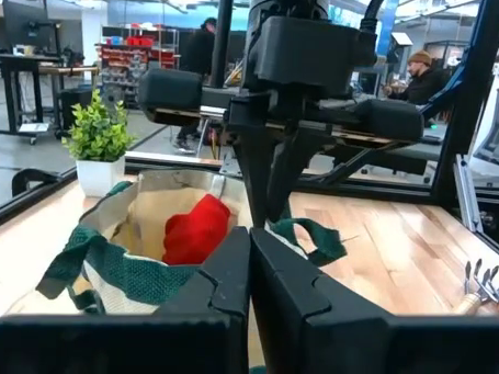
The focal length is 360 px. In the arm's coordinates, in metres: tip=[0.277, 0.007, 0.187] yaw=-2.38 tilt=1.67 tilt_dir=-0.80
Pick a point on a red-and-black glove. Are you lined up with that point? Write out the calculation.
Red-and-black glove: at (195, 230)
Spot straight below the gripper: below the image
Gap right in the image ≈ -0.021 m
Gap up in the image ≈ 0.172 m
Image right, in the arm's axes = (cos(yaw), sin(yaw)) = (cos(-2.38), sin(-2.38)) = (-0.724, -0.690)
Image up, in the arm's axes = (-sin(yaw), cos(yaw)) = (0.690, -0.724)
Move = gap right × image right + gap up × image up = -0.021 × (-0.724, -0.690) + 0.172 × (0.690, -0.724) = (0.134, -0.110) m
Target = tip + move = (0.277, 0.007) + (0.134, -0.110) = (0.411, -0.103) m
Distance to move = √(0.134² + (-0.110)²) = 0.173 m
Lined up (within 0.02 m)? 0.173 ≥ 0.02, so no
